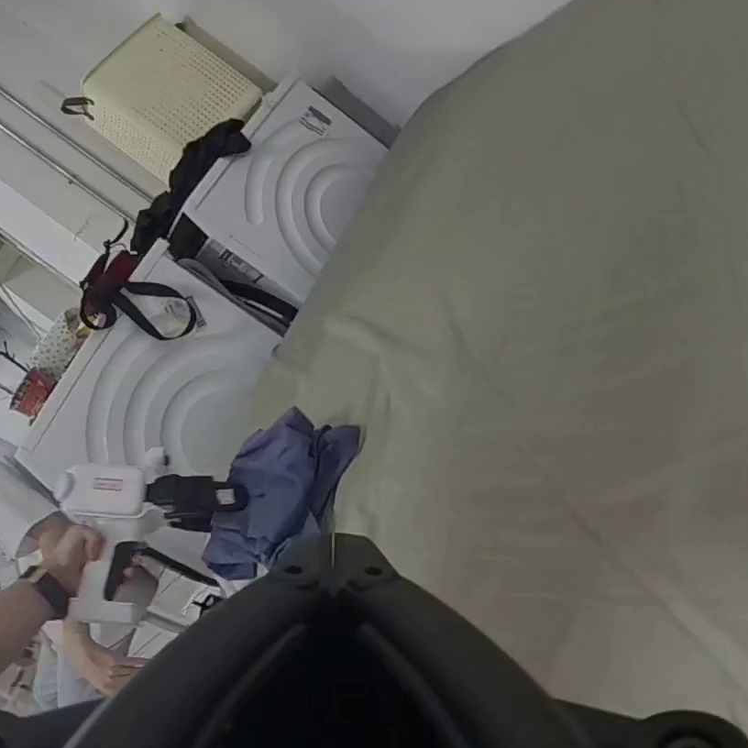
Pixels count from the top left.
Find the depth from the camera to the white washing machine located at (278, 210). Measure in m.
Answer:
1.255
